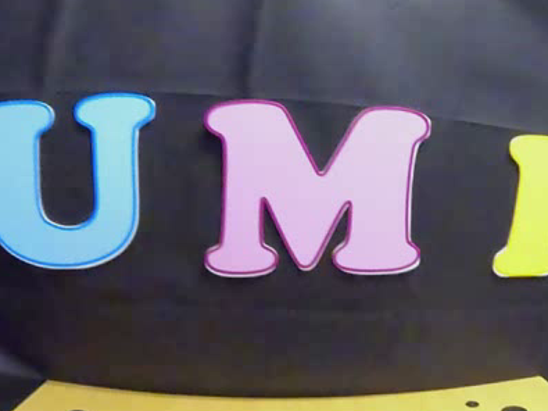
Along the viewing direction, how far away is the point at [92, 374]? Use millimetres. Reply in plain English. Seen from the camera, the point at [92, 374] lies at a depth of 789 millimetres.
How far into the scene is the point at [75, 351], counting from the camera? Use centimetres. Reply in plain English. The point at [75, 351] sits 77.8 centimetres from the camera.
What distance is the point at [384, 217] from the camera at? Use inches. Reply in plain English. The point at [384, 217] has a depth from the camera of 28.2 inches.
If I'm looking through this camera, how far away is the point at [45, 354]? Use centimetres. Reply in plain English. The point at [45, 354] lies at roughly 78.5 centimetres from the camera.
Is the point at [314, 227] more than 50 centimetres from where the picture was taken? Yes
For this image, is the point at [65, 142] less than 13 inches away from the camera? No
